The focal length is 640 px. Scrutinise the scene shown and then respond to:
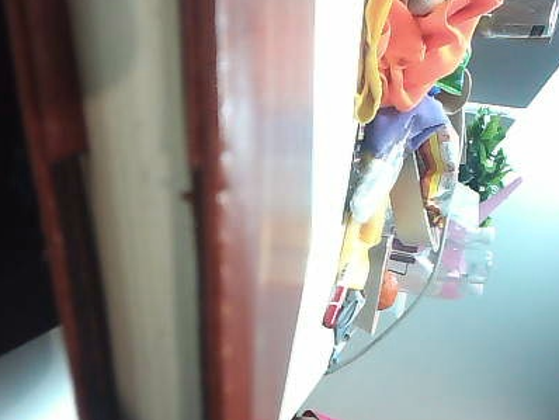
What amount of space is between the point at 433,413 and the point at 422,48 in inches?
159.54

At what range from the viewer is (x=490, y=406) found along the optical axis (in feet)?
14.463

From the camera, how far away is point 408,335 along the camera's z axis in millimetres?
4285

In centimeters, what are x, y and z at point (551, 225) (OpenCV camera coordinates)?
(173.8, 10.3, 418.2)

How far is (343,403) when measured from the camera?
4.368 meters

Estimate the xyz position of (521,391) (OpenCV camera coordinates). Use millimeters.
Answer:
(1651, 1240, 4390)

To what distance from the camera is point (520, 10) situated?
913 mm

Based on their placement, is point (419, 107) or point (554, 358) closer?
point (419, 107)

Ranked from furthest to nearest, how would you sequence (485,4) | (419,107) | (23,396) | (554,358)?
(554,358)
(419,107)
(485,4)
(23,396)

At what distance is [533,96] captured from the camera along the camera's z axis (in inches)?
76.99

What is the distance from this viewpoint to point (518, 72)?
1.657 meters

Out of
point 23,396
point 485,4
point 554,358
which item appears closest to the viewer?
point 23,396

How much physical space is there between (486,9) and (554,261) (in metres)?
3.807

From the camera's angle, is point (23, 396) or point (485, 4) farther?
point (485, 4)

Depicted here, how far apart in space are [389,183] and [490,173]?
29.51 inches

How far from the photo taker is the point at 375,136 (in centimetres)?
89.1

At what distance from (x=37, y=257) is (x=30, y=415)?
0.077 meters

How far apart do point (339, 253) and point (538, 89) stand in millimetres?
1243

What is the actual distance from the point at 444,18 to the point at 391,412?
13.138ft

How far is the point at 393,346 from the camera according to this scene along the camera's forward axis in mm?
4297

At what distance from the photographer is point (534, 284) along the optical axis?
13.921 feet

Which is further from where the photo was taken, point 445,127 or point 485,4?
point 445,127

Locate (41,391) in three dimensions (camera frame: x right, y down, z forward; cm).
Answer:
(-7.6, 5.8, 20.0)
